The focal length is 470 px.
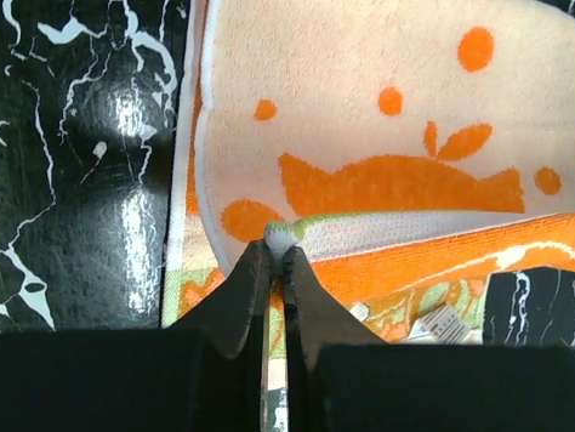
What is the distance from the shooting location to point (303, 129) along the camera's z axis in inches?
9.18

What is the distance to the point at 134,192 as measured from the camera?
0.211 meters

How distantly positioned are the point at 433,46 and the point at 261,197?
12.8cm

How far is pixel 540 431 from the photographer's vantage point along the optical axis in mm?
31

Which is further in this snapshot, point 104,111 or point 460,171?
point 460,171

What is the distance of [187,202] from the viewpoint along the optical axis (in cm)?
21.9

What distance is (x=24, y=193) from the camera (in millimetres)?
190

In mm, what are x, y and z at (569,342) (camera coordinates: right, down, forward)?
(264, 118, 445)

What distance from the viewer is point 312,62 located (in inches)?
8.84

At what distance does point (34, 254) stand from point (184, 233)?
6.4 cm

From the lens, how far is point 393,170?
267 mm

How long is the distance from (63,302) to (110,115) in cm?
8.6

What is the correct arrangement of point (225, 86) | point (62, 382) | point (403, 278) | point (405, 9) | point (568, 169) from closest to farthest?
point (62, 382)
point (403, 278)
point (225, 86)
point (405, 9)
point (568, 169)

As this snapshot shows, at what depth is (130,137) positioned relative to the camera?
203 millimetres

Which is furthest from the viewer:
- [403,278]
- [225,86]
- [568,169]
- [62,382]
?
[568,169]

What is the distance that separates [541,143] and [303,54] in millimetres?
193

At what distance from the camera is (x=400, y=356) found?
0.040 meters

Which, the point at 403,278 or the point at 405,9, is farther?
the point at 405,9

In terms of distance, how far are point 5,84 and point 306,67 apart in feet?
0.418

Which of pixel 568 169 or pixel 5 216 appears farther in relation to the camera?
pixel 568 169

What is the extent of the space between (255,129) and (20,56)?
0.100m

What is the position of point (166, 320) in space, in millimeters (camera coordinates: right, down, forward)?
(-22, 19, 85)

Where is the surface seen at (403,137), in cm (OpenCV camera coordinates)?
(6.5, -4.4, 26.6)
